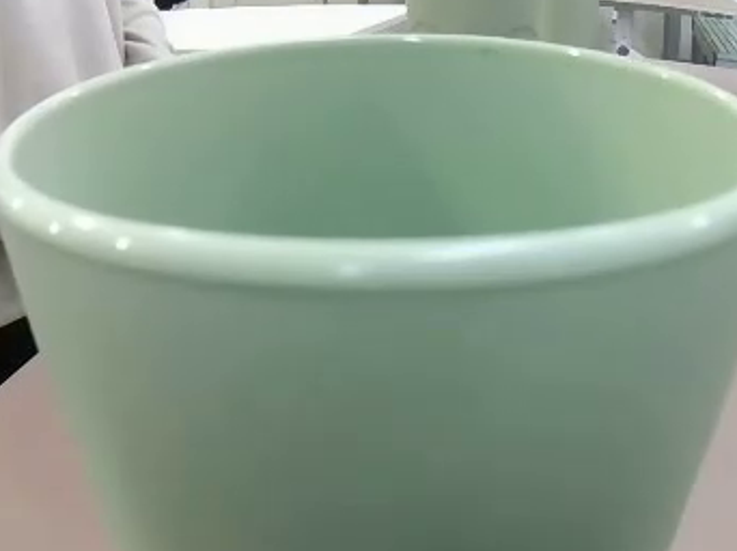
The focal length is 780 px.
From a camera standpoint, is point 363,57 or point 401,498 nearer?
point 401,498

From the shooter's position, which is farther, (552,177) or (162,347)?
(552,177)

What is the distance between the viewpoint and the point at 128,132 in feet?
0.337

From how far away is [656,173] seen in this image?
0.097 meters

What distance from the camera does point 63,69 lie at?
0.566 meters

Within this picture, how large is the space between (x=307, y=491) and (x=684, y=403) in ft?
0.115

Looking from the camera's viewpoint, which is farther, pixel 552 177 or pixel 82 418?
pixel 552 177

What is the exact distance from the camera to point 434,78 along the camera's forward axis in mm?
118

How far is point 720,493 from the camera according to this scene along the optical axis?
247 mm

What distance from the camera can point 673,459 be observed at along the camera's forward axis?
0.071 m

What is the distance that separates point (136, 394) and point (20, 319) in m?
0.567

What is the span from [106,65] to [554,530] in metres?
0.623

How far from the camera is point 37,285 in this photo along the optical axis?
2.59 inches

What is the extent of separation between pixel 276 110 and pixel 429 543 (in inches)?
2.92

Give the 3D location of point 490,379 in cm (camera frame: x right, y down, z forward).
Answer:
(0.9, 0.8, 5.9)

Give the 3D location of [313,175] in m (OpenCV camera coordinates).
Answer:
(-0.009, -0.016, 0.122)

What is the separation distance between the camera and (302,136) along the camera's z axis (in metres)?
0.120

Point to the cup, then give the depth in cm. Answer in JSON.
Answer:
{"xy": [393, 401], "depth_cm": 5.9}
